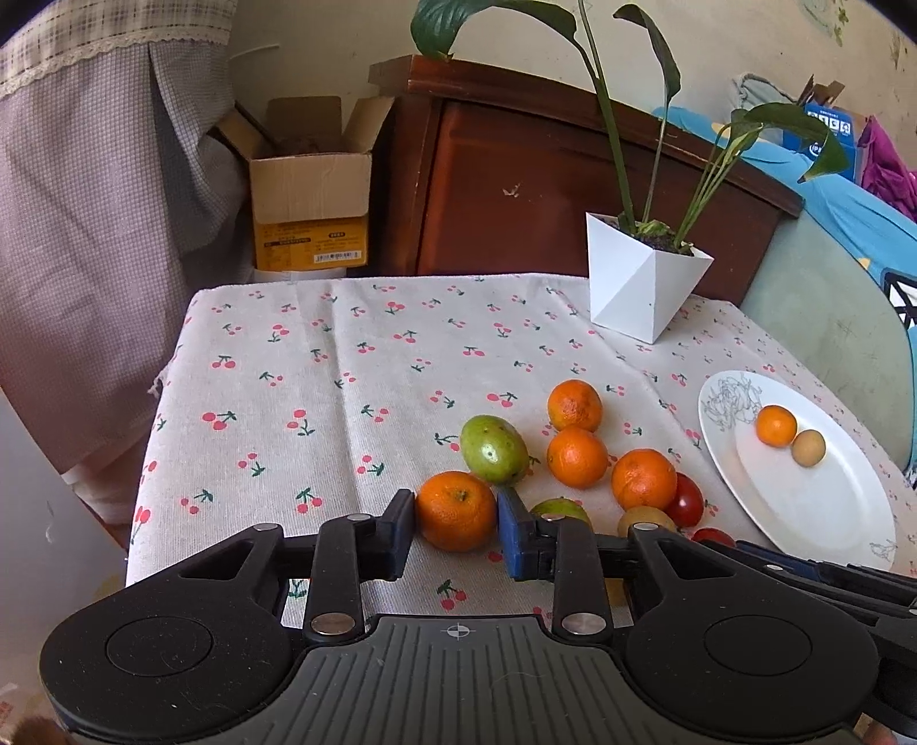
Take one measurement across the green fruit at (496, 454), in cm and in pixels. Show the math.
Physical size ≈ 3.4 cm
Opposite edges: (465, 423), (520, 478)
Size in the image = sqrt((520 - 465)^2 + (478 - 423)^2) = 78 px
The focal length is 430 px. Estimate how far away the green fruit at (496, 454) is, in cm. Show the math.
Distance from the camera = focal length * physical size / size in the image = 430 * 3.4 / 78 = 18.7 cm
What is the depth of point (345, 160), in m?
0.364
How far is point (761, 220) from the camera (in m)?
0.384
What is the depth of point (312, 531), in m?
0.151
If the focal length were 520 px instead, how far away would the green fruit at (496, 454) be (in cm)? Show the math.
Distance from the camera = focal length * physical size / size in the image = 520 * 3.4 / 78 = 22.7 cm
